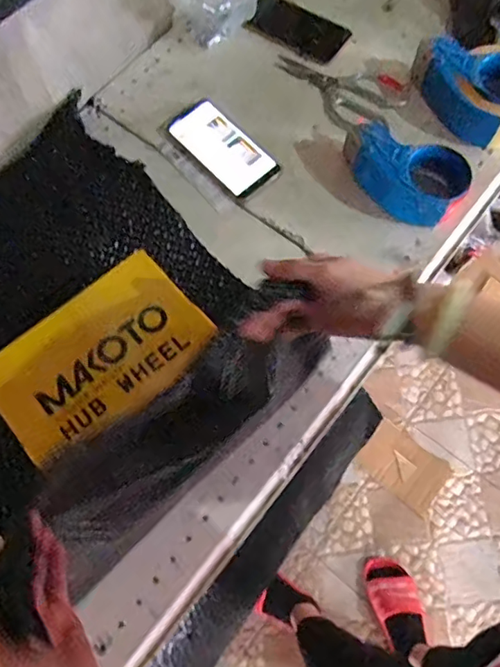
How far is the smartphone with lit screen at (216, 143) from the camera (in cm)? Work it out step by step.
Edge pixels: (181, 113), (262, 186)
Real size ≈ 14.8 cm
Size in pixels = √((262 − 181)² + (186 − 113)²) = 109 px
Focal length ≈ 530 px
Depth = focal length × real size ÷ size in pixels = 530 × 14.8 ÷ 109 = 72.0 cm
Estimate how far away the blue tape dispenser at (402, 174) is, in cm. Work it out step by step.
Edge pixels: (348, 134), (471, 181)
Real size ≈ 16.6 cm
Size in pixels = √((471 − 348)² + (181 − 134)²) = 132 px
Depth = focal length × real size ÷ size in pixels = 530 × 16.6 ÷ 132 = 66.7 cm
